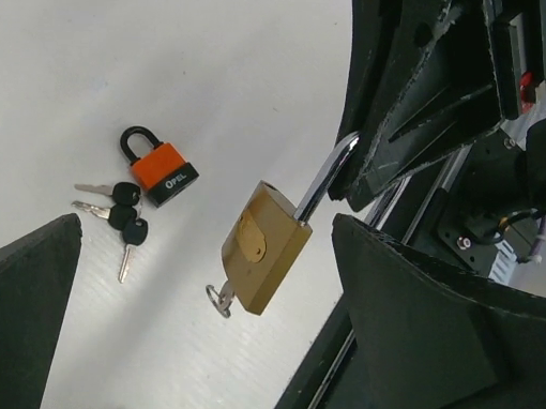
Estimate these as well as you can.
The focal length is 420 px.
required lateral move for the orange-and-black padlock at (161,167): Left
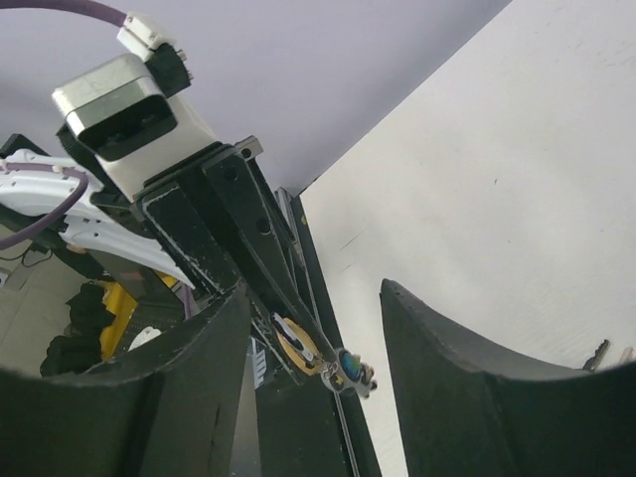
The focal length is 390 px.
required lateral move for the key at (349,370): Right
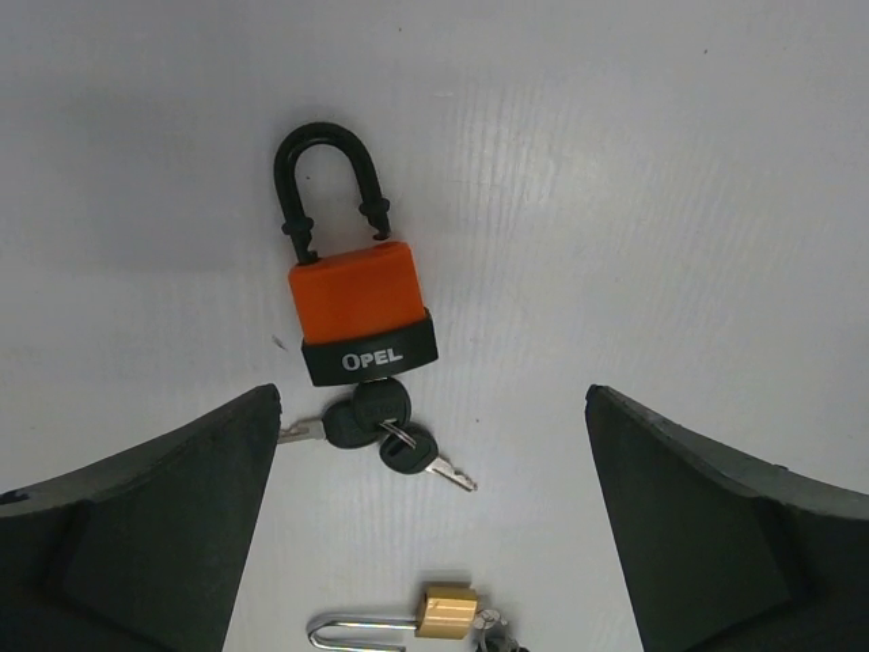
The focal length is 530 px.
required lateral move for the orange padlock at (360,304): Left
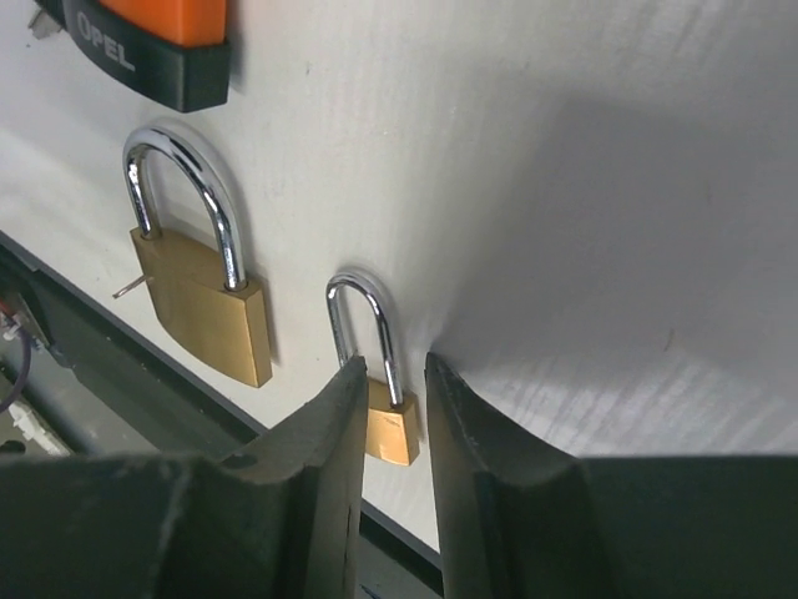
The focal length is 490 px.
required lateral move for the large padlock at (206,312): Left
